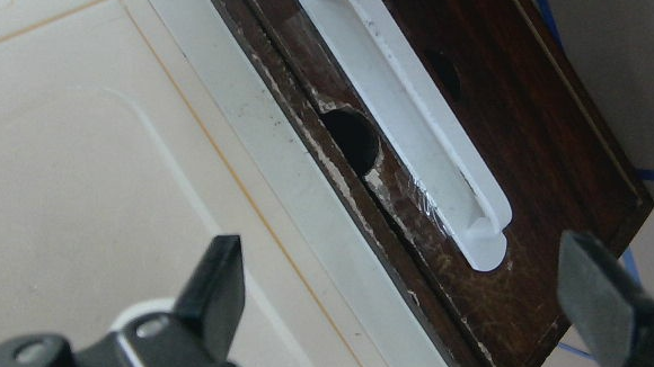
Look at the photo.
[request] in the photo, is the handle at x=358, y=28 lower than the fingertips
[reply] No.
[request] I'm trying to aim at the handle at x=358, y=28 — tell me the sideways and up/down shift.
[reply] In the wrist camera view, aligning the jaws with the handle takes a move of 1.7 centimeters to the left and 5.4 centimeters up.
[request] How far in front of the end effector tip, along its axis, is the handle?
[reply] Looking down the gripper's axis, the fingertips are behind the handle by 12.9 centimeters.
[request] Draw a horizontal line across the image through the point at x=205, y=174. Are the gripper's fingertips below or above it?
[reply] In the image, the gripper's fingertips are below the point at x=205, y=174.
